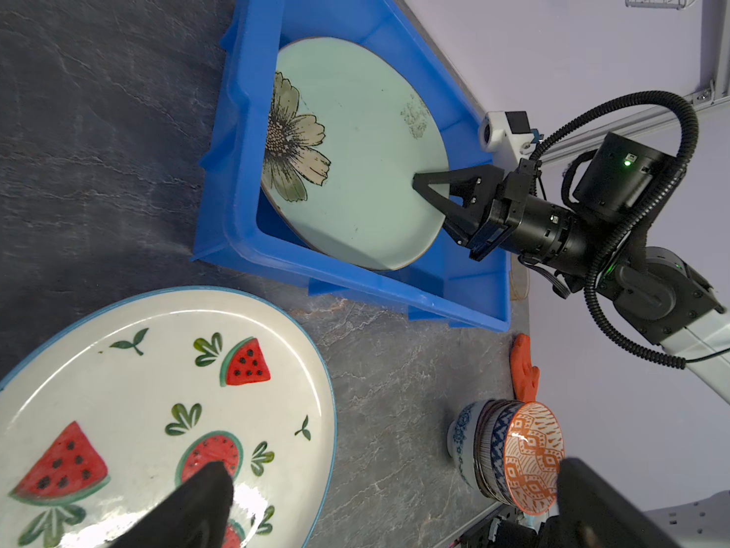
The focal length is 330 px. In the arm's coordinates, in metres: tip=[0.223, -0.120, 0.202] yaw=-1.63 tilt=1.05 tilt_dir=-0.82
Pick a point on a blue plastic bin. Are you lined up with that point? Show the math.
Blue plastic bin: pixel (451, 289)
Where the gripper would land, going straight down: (163, 424)
Gap right in the picture ≈ 0.337 m
Gap up in the picture ≈ 0.132 m
Picture right, in the arm's axes = (cos(yaw), sin(yaw)) = (cos(-1.63), sin(-1.63)) = (-0.059, -0.998)
Picture up, in the arm's axes = (-sin(yaw), cos(yaw)) = (0.998, -0.059)
Move = gap right × picture right + gap up × picture up = 0.337 × (-0.059, -0.998) + 0.132 × (0.998, -0.059) = (0.112, -0.344) m
New position = tip + move = (0.223, -0.120) + (0.112, -0.344) = (0.335, -0.464) m
Distance to move = √(0.112² + (-0.344)²) = 0.362 m
Lined up (within 0.02 m)? 0.362 ≥ 0.02, so no
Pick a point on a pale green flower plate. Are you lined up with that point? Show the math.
Pale green flower plate: pixel (352, 137)
Where the gripper would land, going straight down: (163, 424)
Gap right in the picture ≈ 0.117 m
Gap up in the picture ≈ 0.228 m
Picture right, in the arm's axes = (cos(yaw), sin(yaw)) = (cos(-1.63), sin(-1.63)) = (-0.059, -0.998)
Picture up, in the arm's axes = (-sin(yaw), cos(yaw)) = (0.998, -0.059)
Move = gap right × picture right + gap up × picture up = 0.117 × (-0.059, -0.998) + 0.228 × (0.998, -0.059) = (0.221, -0.130) m
New position = tip + move = (0.223, -0.120) + (0.221, -0.130) = (0.444, -0.250) m
Distance to move = √(0.221² + (-0.130)²) = 0.256 m
Lined up (within 0.02 m)? 0.256 ≥ 0.02, so no
